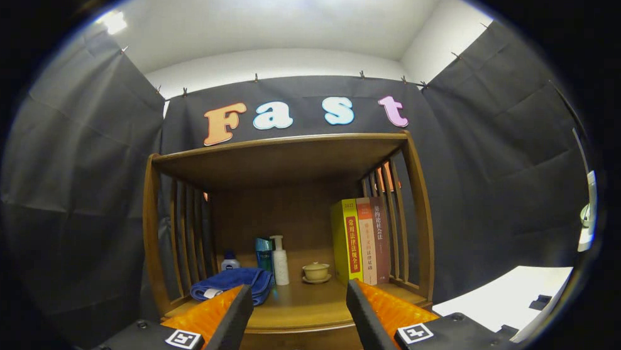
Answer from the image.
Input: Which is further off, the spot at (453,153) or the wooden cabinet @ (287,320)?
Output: the spot at (453,153)
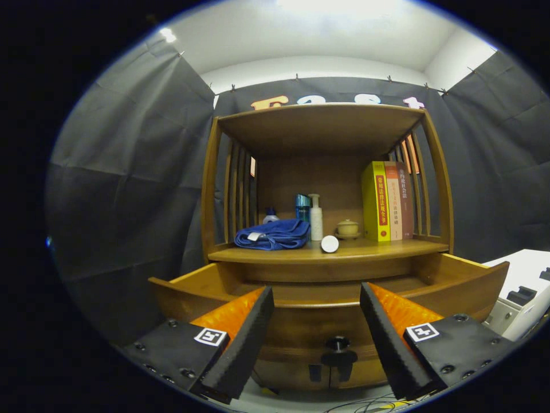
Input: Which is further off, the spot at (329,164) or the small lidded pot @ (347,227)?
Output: the spot at (329,164)
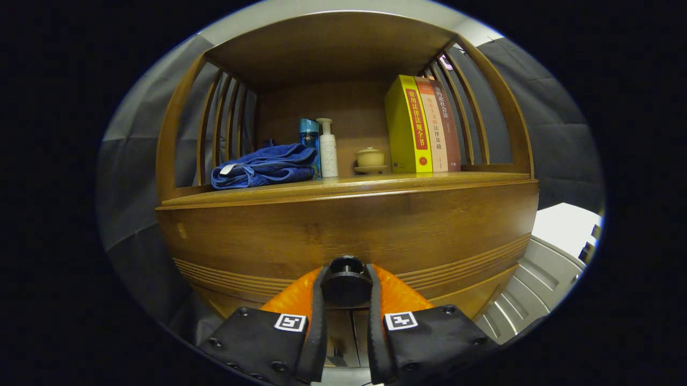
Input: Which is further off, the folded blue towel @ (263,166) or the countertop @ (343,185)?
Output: the folded blue towel
